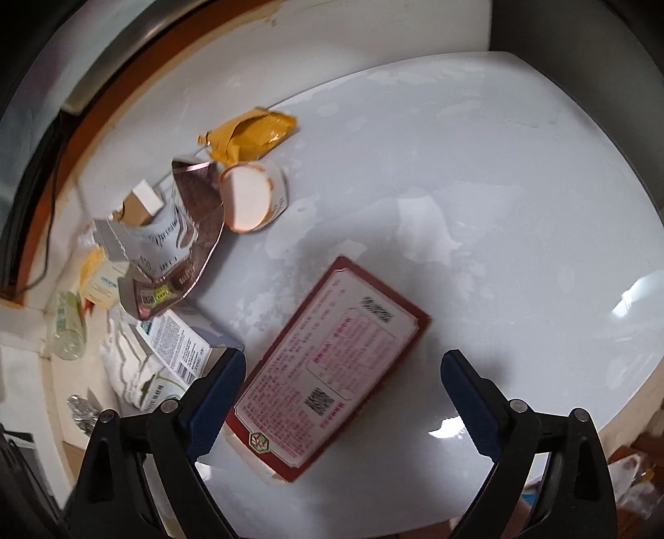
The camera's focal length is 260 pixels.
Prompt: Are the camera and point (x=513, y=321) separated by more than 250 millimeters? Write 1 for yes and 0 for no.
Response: 0

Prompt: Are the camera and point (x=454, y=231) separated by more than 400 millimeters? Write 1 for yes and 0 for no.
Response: 0

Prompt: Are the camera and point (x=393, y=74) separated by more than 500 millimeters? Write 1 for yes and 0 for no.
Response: 0

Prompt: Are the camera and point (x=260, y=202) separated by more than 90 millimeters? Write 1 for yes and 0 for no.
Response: 1

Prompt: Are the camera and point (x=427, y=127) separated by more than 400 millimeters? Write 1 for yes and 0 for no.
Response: 0

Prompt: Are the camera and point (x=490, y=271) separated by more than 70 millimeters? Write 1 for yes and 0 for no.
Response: 1

